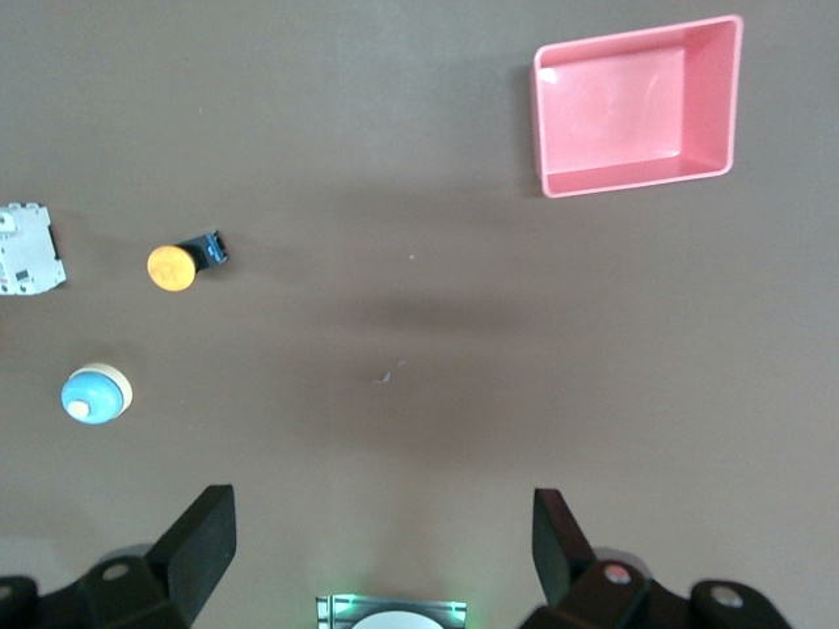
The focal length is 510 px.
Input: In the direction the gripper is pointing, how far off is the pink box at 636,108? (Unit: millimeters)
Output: 297 millimeters
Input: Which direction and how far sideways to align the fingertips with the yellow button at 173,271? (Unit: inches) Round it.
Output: Left 8 inches
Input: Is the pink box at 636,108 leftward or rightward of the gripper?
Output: Right
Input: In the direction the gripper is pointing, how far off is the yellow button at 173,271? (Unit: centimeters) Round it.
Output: 27 centimeters
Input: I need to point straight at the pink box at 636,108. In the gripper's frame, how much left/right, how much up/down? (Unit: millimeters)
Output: Right 199 millimeters; up 207 millimeters
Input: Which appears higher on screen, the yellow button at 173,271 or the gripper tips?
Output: The yellow button at 173,271
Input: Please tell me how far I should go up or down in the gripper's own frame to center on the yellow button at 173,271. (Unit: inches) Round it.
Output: Up 3 inches
